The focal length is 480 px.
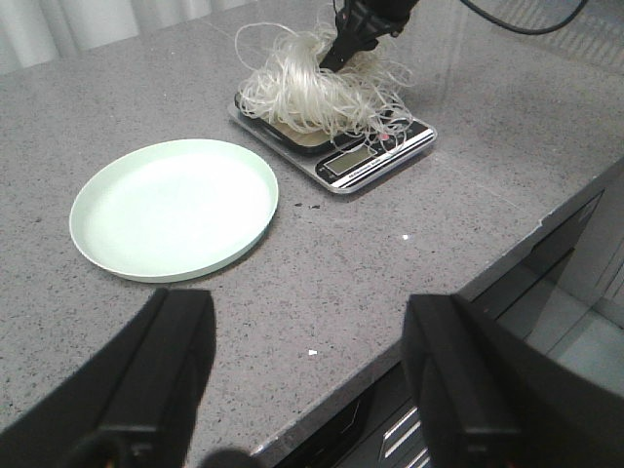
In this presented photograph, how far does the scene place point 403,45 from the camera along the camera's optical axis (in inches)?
27.78

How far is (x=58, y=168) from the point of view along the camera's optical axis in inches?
19.86

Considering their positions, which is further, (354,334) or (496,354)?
(354,334)

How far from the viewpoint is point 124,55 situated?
704 mm

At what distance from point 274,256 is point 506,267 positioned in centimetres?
20.4

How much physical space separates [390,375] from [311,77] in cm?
27.7

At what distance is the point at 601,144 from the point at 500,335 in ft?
1.68

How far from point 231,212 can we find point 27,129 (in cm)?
30.1

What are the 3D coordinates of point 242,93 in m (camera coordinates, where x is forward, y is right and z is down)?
(0.516, -0.076, -0.128)

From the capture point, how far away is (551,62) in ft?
2.13

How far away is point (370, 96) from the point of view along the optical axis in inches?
19.48

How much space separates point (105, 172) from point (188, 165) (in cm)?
7.8

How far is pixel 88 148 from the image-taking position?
1.739 ft

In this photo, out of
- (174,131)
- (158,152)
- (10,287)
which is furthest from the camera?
(174,131)

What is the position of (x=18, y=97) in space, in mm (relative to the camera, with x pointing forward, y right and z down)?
(619, -379, -148)

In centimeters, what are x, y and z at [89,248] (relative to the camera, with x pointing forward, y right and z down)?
(39.5, -18.4, 2.9)

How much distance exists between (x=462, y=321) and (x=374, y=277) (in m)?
0.29

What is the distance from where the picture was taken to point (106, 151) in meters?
0.52

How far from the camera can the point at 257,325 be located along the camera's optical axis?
35.8cm

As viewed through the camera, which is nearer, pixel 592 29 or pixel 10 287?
pixel 10 287

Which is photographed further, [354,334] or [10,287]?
[10,287]

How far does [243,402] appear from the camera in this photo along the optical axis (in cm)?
31.5

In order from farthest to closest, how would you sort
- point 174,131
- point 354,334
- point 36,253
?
point 174,131 → point 36,253 → point 354,334
